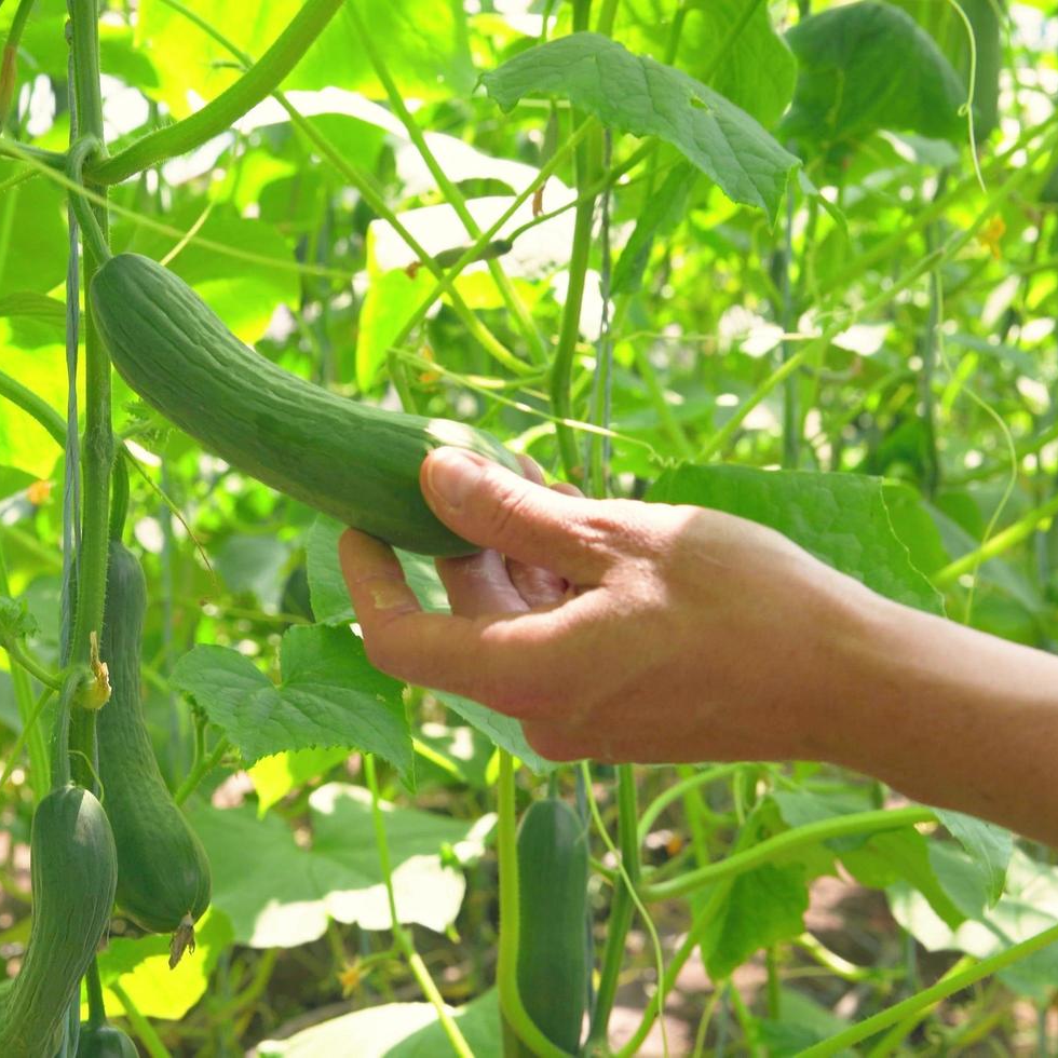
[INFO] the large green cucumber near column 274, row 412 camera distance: 66.6 centimeters.
